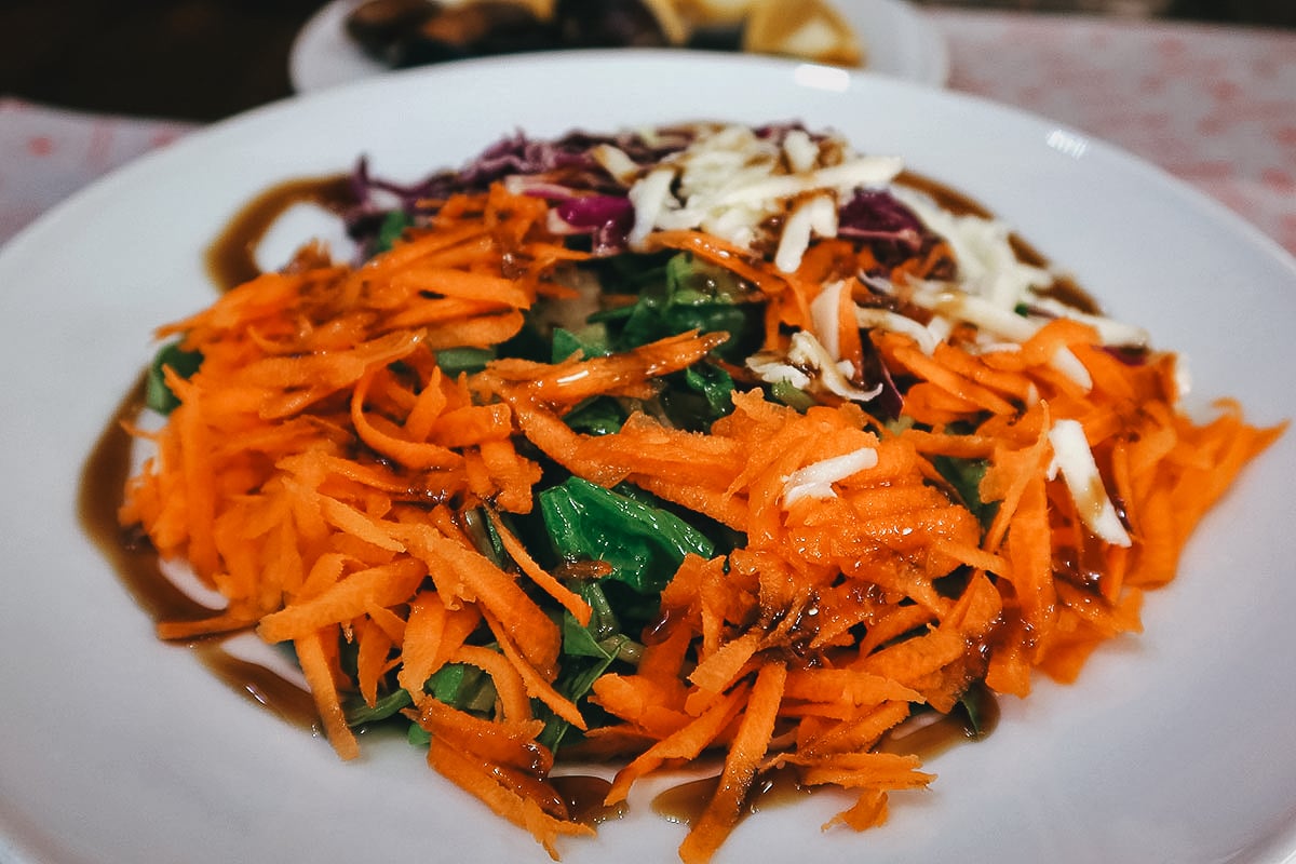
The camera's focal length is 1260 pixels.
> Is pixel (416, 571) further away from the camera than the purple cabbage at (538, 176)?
No.
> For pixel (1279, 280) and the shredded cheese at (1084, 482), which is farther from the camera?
It's pixel (1279, 280).
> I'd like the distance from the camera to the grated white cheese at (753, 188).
Looks like 8.3 in.
